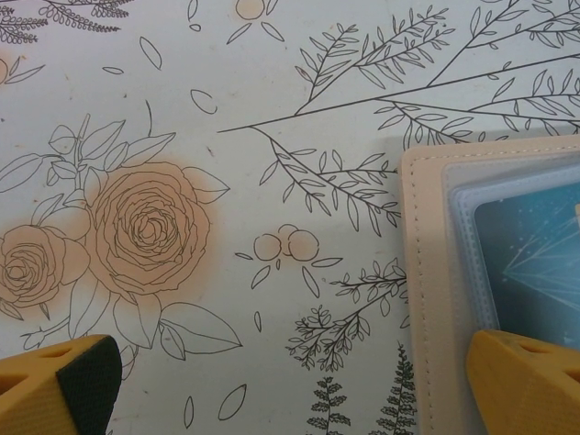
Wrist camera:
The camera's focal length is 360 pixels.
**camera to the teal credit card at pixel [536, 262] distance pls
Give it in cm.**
9.1 cm

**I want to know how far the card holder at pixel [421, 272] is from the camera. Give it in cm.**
10.4 cm

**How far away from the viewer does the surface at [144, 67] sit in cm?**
11.5 cm

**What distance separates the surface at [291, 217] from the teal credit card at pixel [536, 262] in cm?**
6.5 cm

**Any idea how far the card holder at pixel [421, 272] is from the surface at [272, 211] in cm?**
4.7 cm

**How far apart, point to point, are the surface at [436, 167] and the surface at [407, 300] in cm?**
3.9 cm

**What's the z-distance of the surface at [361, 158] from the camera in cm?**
10.8 cm

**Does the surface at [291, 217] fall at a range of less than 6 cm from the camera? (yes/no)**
no

